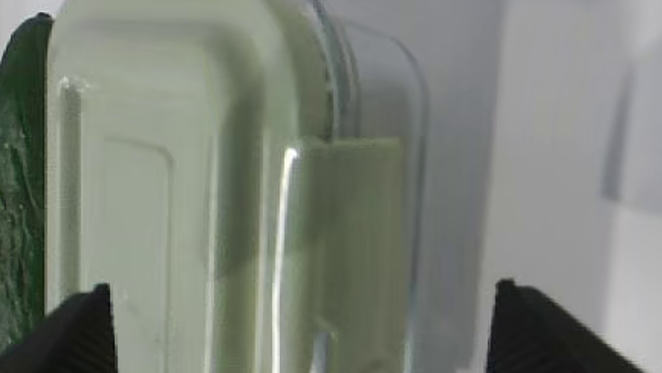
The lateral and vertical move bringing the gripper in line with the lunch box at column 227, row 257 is 1.3 cm to the left and 0.3 cm up.
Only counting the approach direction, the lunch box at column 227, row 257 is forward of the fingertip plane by 2.1 cm.
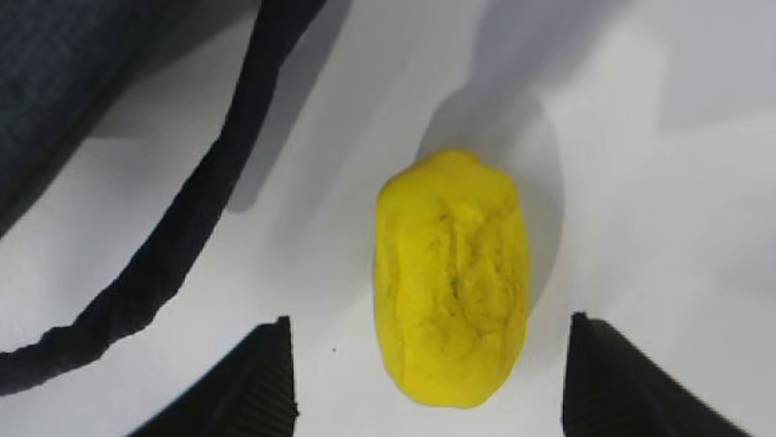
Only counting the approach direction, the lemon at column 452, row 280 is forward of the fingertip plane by 5.0 cm.
